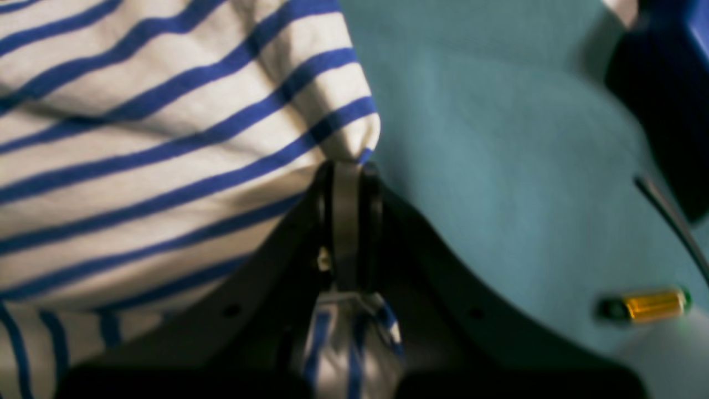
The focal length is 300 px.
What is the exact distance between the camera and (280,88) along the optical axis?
0.102m

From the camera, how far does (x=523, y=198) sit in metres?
0.124

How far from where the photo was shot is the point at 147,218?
0.313 ft

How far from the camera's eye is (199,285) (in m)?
0.102

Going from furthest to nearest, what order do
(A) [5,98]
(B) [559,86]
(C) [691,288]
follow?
(C) [691,288] → (B) [559,86] → (A) [5,98]

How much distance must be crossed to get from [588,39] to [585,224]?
0.077 metres

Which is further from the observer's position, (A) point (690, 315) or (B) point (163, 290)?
(A) point (690, 315)

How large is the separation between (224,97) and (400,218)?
0.066 meters

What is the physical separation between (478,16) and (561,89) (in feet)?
0.150

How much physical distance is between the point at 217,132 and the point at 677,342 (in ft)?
0.690

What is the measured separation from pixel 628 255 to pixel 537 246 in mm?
54

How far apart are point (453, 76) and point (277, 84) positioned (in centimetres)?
6.3

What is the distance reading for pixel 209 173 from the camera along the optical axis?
0.323 ft

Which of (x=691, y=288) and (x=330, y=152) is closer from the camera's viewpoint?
(x=330, y=152)

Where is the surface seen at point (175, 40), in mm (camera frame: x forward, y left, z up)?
(91, 54, 48)

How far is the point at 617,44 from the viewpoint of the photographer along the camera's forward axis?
128mm

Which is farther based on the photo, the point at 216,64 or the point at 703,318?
the point at 703,318

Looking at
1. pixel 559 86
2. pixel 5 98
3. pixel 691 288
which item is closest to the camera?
pixel 5 98

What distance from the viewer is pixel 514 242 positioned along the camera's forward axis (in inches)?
4.95

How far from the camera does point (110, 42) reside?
87 millimetres

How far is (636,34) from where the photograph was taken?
12.7cm

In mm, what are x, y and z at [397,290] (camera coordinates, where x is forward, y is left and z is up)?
(84, -12, -25)

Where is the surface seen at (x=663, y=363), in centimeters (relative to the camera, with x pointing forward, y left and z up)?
(13.4, -13.9, -7.4)
